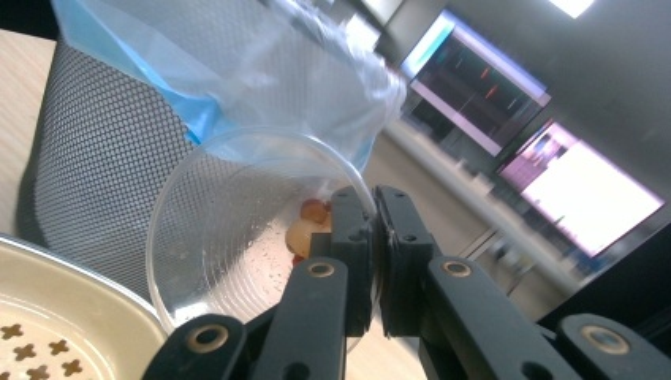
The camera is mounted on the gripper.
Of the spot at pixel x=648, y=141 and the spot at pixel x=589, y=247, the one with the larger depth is the spot at pixel x=648, y=141.
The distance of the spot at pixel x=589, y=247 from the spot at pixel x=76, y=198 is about 1.92 meters.
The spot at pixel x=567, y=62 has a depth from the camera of 2.27 meters.
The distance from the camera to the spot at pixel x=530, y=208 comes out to 1.66 meters.
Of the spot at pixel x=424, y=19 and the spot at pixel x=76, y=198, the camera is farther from the spot at pixel x=424, y=19.
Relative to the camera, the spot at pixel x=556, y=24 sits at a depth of 2.26 meters.
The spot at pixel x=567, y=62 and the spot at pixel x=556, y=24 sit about 0.26 meters from each other.
